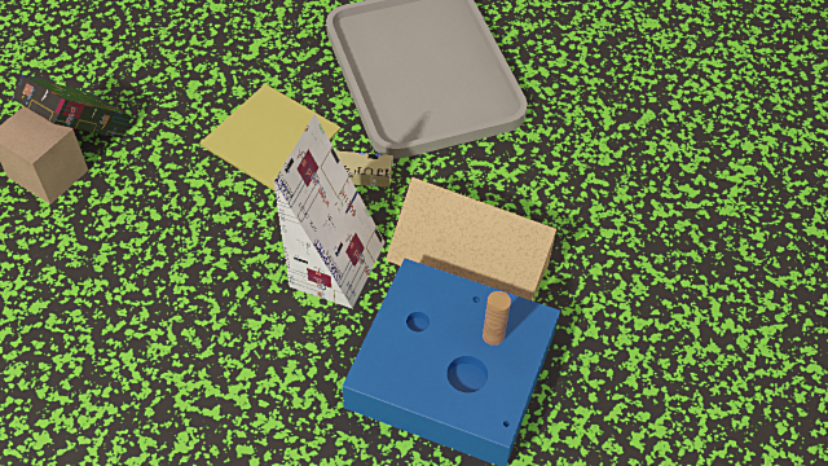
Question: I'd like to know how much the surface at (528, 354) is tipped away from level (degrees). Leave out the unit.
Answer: 0

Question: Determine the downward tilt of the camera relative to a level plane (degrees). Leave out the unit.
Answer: 55

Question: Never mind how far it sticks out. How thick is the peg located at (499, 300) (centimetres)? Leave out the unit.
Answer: 1.6

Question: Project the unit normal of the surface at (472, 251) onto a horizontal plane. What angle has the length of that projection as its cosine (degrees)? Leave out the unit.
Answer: 46

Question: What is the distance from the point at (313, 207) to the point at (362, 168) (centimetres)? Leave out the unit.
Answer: 12.2

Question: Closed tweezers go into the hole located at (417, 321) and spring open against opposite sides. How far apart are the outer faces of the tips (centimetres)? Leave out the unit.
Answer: 1.7

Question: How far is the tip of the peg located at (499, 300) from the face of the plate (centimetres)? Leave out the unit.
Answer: 4.8

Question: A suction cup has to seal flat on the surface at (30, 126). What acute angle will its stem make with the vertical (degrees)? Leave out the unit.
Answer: 0

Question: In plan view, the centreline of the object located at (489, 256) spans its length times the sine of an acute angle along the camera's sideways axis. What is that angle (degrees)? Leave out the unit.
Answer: 67

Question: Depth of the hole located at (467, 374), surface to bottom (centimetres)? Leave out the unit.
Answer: 1.1

